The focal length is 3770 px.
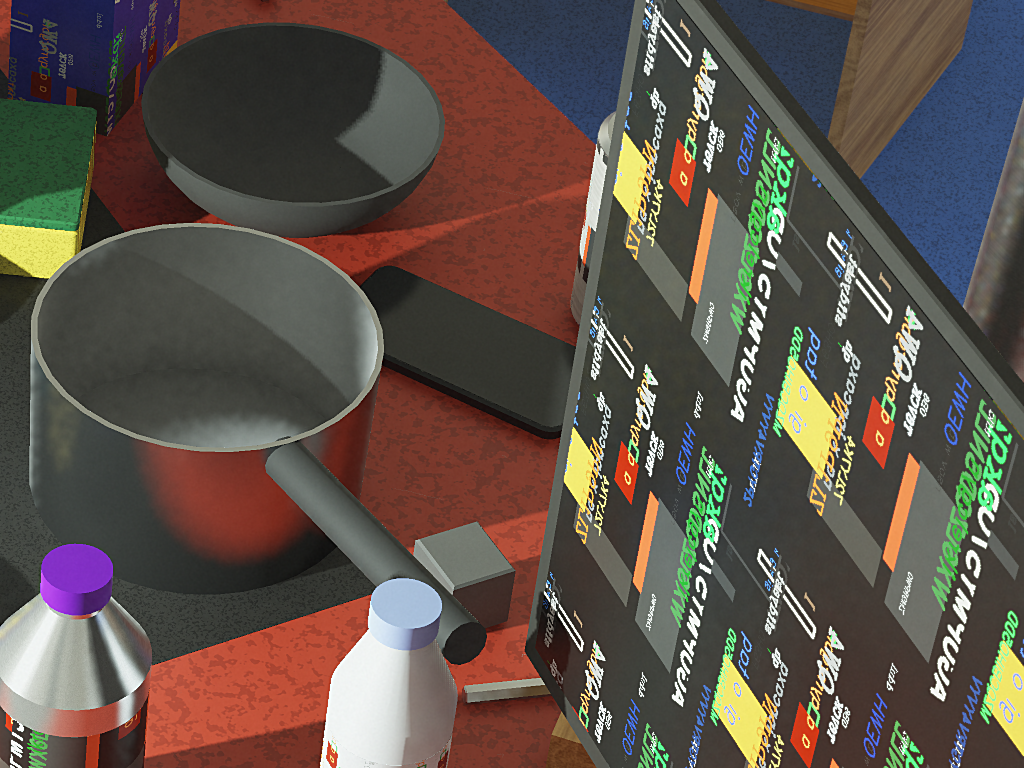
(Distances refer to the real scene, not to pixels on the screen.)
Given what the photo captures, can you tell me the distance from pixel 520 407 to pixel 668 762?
432mm

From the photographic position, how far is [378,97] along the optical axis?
6.844ft

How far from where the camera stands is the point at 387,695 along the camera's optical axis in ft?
5.208

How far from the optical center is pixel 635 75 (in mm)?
1434

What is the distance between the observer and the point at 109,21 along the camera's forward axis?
2.027 meters

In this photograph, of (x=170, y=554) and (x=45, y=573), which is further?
(x=170, y=554)

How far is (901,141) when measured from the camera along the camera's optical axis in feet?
12.386

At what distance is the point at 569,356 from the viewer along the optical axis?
1.970 metres

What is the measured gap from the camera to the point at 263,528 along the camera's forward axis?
1.795 meters

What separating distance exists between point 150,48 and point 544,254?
25.4 cm

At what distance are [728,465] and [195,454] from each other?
1.304 feet

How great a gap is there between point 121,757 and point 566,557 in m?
0.214

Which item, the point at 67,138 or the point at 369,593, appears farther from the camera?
the point at 67,138

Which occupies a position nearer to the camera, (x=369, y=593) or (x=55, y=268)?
(x=369, y=593)

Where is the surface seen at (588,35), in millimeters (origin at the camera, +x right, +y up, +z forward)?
(78, 356, 3850)

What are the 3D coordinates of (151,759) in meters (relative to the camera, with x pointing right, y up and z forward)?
(-0.165, -0.172, 1.730)

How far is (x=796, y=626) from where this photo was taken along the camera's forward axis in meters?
1.401
